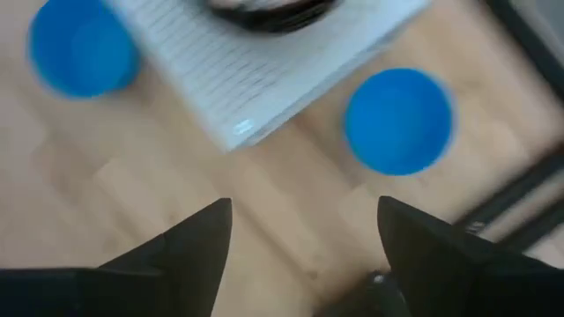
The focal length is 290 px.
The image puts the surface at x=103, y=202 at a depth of 15 inches.
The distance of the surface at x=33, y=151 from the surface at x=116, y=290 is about 18 inches.
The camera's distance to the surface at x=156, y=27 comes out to 9 inches.
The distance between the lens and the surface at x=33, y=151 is 15 inches.
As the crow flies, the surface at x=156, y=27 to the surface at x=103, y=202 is 11 inches.
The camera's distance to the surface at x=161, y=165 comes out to 15 inches.
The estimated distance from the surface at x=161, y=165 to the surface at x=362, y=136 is 10 inches.
